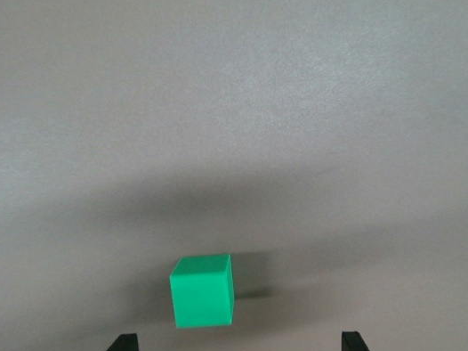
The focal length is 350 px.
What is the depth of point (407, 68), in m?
0.213
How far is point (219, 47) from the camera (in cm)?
20.8
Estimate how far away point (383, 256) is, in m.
0.238
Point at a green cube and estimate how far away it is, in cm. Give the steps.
Position in the image: (201, 279)
Opposite edges: (200, 257), (204, 326)
Size in the image = √((204 − 200)² + (326 − 257)²) = 69 px
True size ≈ 4.4 cm
Distance from the camera = focal length × true size ÷ size in the image = 350 × 4.4 ÷ 69 = 22.3 cm
